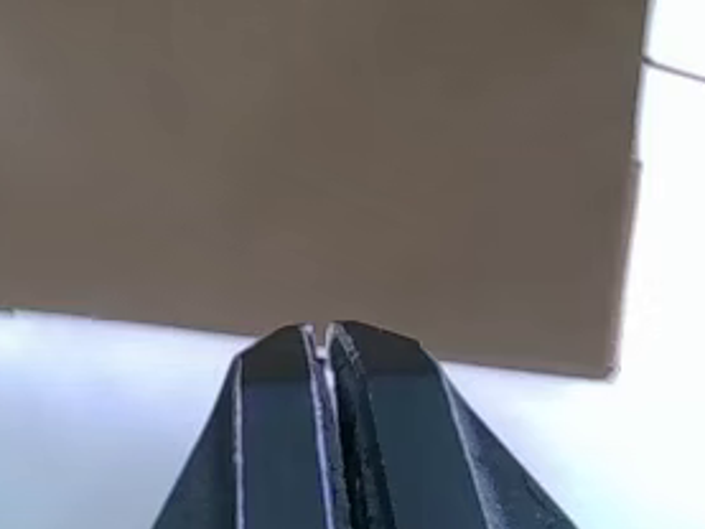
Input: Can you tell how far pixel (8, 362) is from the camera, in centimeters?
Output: 25
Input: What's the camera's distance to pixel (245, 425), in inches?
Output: 3
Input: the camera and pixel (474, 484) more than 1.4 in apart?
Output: yes
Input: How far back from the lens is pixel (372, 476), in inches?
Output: 3
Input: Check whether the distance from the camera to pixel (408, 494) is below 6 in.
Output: yes
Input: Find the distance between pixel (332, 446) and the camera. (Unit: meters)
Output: 0.08
